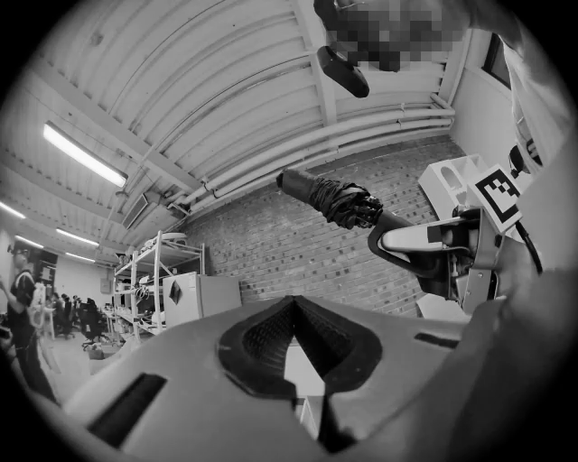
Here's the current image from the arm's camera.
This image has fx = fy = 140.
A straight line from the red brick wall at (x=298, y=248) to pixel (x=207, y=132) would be one hundred sixty centimetres long.
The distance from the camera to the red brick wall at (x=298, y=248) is one hundred thirty-one centimetres.
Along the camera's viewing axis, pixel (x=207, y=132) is one hundred seventeen centimetres out.
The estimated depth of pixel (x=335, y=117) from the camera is one hundred thirteen centimetres.
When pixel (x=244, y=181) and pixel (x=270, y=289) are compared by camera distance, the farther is pixel (x=244, y=181).
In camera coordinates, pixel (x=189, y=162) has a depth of one hundred forty-three centimetres.
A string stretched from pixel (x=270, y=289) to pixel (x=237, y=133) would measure one hundred seventy-three centimetres.
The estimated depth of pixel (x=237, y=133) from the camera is one hundred twenty-nine centimetres.
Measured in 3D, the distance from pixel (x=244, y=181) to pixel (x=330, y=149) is one hundred four centimetres.
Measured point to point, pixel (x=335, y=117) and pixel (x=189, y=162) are one hundred eighty-one centimetres apart.
